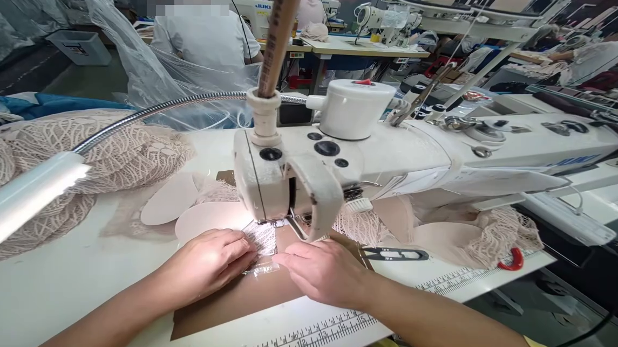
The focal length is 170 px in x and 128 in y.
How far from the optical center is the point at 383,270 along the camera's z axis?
255 mm

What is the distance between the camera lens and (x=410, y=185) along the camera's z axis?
13.6 centimetres

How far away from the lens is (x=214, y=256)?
17.1 centimetres

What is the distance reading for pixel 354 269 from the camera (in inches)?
7.92

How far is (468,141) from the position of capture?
0.149 metres

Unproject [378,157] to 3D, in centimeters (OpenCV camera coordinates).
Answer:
(4.6, -1.4, 11.7)

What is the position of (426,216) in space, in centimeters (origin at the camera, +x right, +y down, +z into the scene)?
(22.1, 10.7, 33.3)

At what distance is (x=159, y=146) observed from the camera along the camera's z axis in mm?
290

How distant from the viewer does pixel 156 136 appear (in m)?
0.299

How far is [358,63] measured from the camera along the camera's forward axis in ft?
5.277

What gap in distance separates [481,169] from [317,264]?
0.198 m

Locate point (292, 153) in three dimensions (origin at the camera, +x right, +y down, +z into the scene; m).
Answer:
(-0.010, -0.016, 0.103)

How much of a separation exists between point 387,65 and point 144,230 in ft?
7.378

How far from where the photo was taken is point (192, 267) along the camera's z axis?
0.162 meters

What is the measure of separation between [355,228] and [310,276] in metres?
0.120
